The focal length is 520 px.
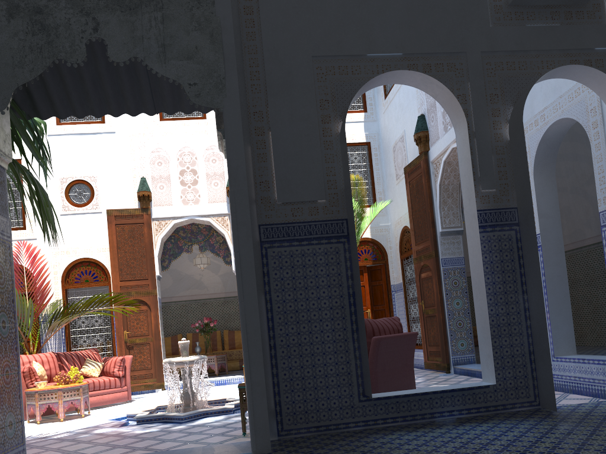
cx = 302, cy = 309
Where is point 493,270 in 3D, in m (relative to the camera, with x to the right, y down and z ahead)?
(1.04, -0.21, 2.83)

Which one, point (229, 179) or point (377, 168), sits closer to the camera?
point (229, 179)

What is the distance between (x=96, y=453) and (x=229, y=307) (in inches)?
252

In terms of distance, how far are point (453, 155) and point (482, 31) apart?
2.61 metres

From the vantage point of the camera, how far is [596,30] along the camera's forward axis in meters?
2.98

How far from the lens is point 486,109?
9.41 feet

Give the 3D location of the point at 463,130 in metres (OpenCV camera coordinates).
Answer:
(0.85, -0.94, 2.74)

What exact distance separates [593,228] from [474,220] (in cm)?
487

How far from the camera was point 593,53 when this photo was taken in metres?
2.98

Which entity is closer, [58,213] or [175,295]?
[58,213]

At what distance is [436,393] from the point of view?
108 inches

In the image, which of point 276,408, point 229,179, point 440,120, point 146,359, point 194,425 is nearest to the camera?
point 229,179

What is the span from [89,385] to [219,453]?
3860 mm

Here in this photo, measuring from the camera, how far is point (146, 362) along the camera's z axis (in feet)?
22.9

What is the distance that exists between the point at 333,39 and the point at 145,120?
518 centimetres

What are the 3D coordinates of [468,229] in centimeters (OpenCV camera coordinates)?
(89, -43, 278)

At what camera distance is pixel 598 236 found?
21.5ft

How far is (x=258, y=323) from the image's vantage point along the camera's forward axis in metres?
2.37

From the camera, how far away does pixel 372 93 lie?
7661 millimetres

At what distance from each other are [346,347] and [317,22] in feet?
5.74

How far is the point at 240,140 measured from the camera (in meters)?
2.41

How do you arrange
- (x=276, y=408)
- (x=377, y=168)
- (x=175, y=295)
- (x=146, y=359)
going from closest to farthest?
1. (x=276, y=408)
2. (x=146, y=359)
3. (x=377, y=168)
4. (x=175, y=295)

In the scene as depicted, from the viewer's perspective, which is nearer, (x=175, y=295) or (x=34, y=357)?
(x=34, y=357)
